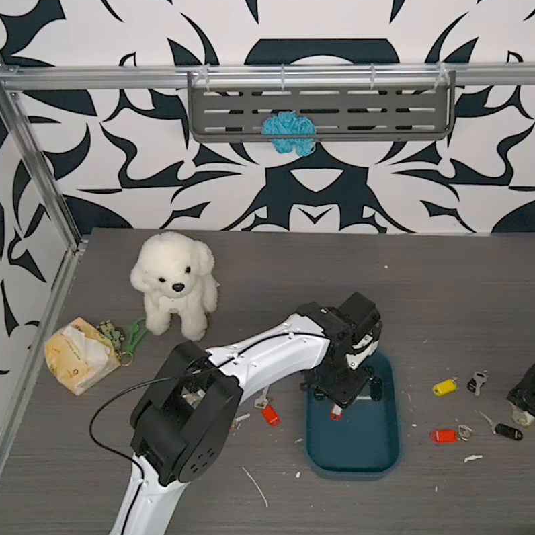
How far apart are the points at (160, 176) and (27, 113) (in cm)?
28.1
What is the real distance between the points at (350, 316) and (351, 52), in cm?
50.5
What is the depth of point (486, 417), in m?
0.94
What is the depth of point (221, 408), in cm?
51.3
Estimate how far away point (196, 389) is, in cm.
57.9
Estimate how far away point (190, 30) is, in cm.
89.3
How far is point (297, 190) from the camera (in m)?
1.16
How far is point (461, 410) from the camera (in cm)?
94.9
